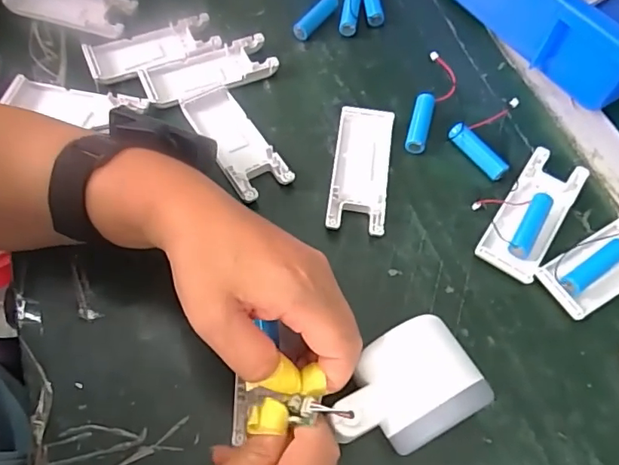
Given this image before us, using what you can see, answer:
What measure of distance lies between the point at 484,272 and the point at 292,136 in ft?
0.557

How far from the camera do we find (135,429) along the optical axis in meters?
0.294

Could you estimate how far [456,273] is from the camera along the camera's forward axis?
0.351 meters

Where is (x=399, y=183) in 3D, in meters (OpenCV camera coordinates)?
(0.064, -0.035, 0.383)

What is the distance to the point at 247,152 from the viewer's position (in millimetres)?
389

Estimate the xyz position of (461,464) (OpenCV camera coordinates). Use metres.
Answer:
(0.085, 0.130, 0.299)

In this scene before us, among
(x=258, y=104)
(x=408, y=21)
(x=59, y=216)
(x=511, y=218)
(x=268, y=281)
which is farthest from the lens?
(x=408, y=21)

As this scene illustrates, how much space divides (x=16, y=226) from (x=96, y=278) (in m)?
0.056

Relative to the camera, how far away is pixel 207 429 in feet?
0.972

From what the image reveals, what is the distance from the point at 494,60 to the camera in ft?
1.447

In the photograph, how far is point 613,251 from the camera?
0.350 m

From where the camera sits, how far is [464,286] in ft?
1.139

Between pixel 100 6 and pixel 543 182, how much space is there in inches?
15.10

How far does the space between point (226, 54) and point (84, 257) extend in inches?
7.93

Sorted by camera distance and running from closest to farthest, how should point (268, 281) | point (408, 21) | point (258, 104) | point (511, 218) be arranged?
point (268, 281) < point (511, 218) < point (258, 104) < point (408, 21)

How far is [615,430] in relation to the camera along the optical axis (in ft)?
1.020

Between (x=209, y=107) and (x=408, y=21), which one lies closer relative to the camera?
(x=209, y=107)

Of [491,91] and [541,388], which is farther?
[491,91]

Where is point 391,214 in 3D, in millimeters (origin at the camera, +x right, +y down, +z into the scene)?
(57, -13, 370)

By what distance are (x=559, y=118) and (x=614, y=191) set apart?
0.226 ft

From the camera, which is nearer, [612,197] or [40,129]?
[40,129]

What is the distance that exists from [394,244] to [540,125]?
15.6cm

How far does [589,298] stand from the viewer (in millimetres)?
344
